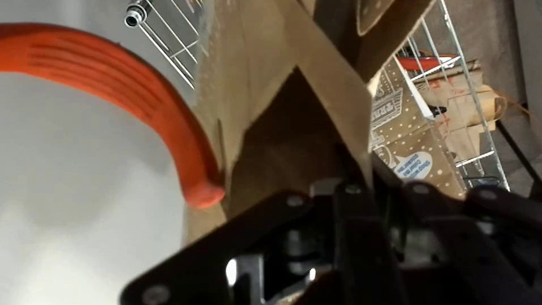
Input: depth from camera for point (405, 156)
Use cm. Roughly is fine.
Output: 53
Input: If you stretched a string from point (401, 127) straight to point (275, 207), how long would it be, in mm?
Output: 469
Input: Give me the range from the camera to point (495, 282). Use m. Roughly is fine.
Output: 0.08
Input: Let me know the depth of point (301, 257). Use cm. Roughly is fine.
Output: 12
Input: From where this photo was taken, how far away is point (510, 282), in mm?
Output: 80
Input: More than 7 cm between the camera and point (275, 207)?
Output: yep
